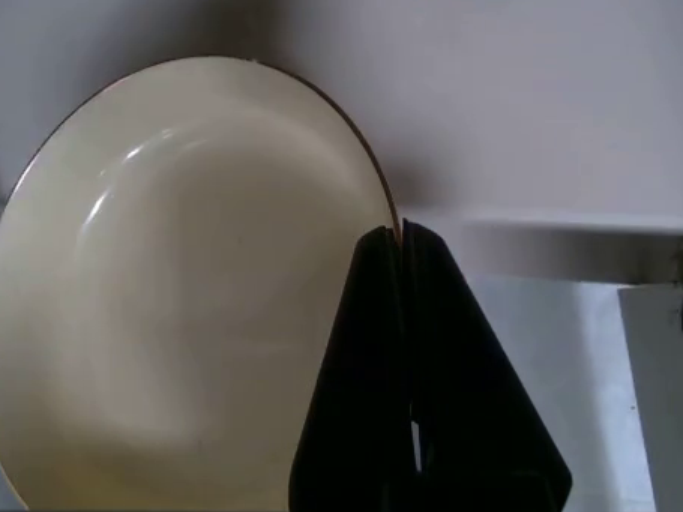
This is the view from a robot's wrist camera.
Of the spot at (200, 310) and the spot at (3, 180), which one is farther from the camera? spot at (3, 180)
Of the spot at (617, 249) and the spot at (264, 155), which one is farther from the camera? spot at (617, 249)
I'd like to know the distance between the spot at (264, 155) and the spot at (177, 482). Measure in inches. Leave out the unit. 4.4
